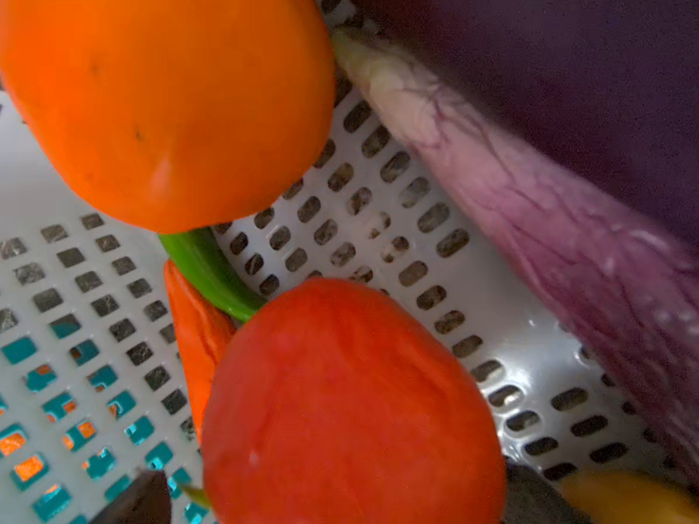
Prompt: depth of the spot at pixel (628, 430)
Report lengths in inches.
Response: 4.7in

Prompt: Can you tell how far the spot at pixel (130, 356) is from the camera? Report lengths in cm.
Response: 14.0cm

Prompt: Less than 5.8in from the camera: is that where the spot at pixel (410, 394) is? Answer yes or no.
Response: yes

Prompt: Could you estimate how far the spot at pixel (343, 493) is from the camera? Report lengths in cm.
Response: 7.5cm

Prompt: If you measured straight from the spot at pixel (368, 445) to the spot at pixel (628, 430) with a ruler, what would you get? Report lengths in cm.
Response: 9.0cm

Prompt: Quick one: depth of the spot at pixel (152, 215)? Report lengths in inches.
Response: 3.4in

